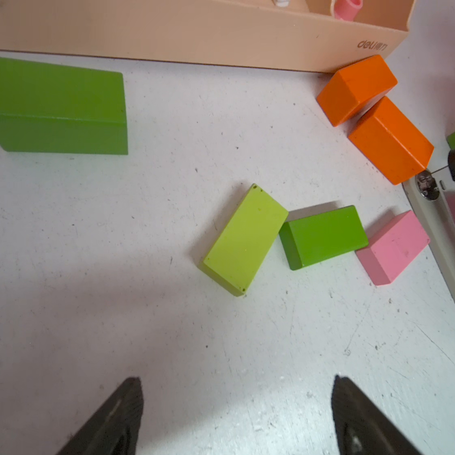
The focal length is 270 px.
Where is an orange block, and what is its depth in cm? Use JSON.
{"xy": [391, 142], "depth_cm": 21.5}
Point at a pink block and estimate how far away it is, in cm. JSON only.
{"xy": [397, 244], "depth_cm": 20.1}
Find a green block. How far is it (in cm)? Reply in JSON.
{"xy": [45, 107], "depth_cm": 12.5}
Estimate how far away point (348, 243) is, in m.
0.185
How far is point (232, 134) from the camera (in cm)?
19.3
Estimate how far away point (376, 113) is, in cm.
21.0
